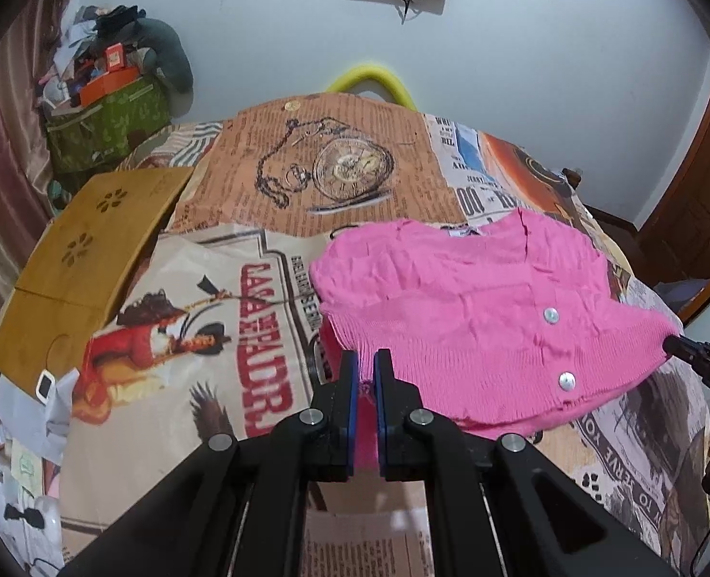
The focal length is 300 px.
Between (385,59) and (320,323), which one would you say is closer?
(320,323)

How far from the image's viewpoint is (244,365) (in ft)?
0.685

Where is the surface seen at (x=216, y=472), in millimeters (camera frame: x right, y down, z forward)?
(-33, 44, 55)

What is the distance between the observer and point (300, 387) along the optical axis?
203 millimetres

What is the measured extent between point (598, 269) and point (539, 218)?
0.106 metres

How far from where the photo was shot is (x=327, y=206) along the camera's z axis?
427 millimetres

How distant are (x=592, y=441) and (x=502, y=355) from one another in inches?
5.37

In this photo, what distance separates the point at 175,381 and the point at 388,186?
1.204 feet

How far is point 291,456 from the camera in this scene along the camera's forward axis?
0.203 feet

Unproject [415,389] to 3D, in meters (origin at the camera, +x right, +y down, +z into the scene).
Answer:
(0.020, 0.033, 0.092)

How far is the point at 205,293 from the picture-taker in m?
0.303

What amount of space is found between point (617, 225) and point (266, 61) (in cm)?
251.4

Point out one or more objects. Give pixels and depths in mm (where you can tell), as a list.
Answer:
- newspaper-print tablecloth (279,178): 437 mm
- wooden board (78,263)

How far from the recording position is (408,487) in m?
0.153

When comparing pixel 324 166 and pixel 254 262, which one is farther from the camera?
pixel 324 166

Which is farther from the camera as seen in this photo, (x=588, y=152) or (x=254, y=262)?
(x=588, y=152)

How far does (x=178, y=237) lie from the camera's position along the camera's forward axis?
0.321 metres

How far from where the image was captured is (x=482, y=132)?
0.549m
